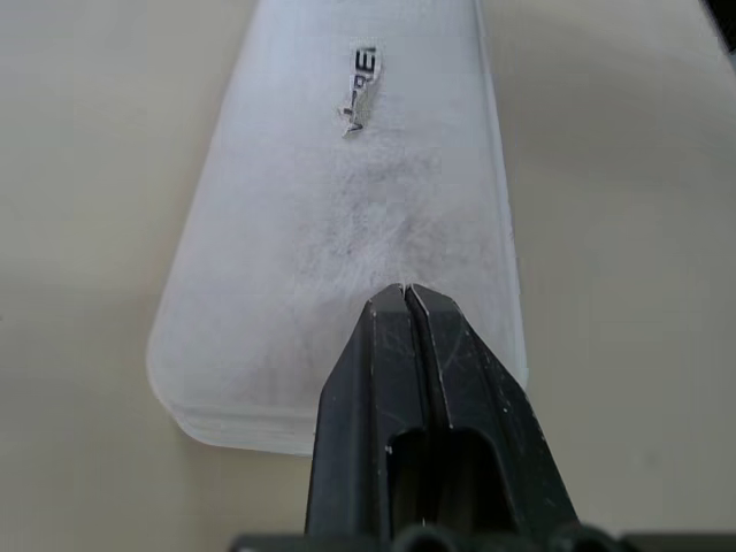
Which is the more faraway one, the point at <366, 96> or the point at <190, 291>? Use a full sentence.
Depth comparison of the point at <366, 96> and the point at <190, 291>: the farther is the point at <366, 96>.
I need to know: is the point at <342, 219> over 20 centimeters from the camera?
no
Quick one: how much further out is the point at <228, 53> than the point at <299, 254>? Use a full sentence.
The point at <228, 53> is more remote from the camera than the point at <299, 254> by 4.1 centimeters.
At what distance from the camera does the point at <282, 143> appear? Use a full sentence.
The z-distance from the camera to the point at <282, 143> is 12.2 centimeters.
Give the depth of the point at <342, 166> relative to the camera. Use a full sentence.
The point at <342, 166> lies at roughly 12.0 centimeters from the camera.
